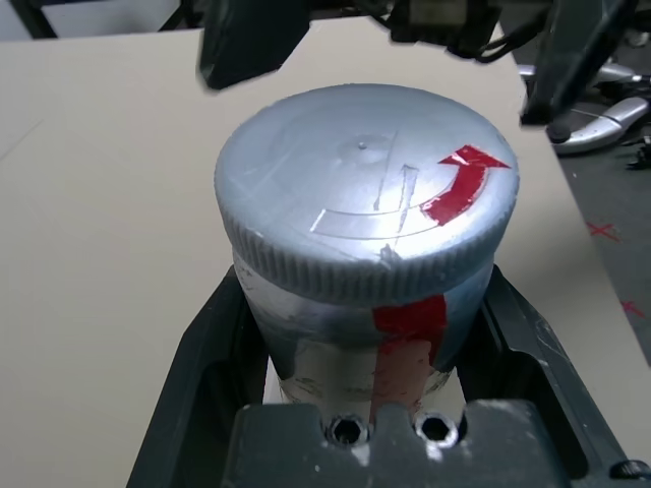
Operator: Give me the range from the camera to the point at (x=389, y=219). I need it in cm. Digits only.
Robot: 6.8
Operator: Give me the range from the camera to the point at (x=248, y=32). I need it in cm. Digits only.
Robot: 11.6
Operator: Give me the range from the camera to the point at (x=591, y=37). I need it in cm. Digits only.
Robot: 7.9
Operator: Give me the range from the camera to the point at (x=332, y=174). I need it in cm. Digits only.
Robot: 7.5
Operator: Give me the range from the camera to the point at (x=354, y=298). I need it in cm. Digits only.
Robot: 6.8
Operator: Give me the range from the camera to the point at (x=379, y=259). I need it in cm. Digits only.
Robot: 6.4
